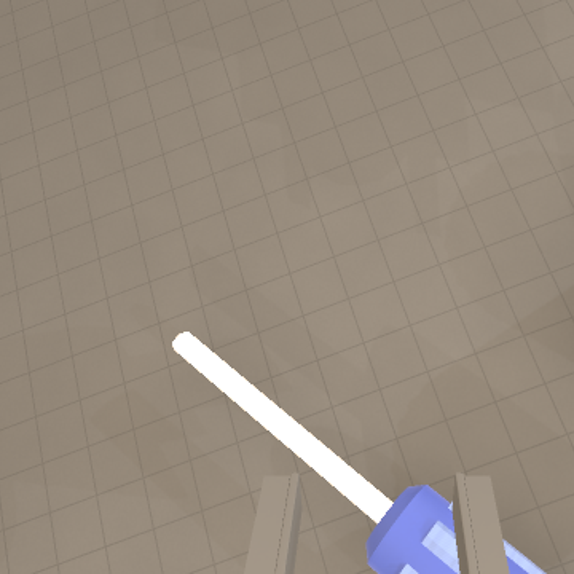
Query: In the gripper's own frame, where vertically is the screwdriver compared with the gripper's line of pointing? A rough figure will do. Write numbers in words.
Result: Down seventeen millimetres
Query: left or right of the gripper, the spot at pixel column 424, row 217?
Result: Right
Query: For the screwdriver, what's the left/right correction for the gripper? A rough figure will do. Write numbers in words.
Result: Right five millimetres
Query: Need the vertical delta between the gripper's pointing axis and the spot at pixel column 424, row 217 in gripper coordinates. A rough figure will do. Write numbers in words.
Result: Up twenty-one millimetres
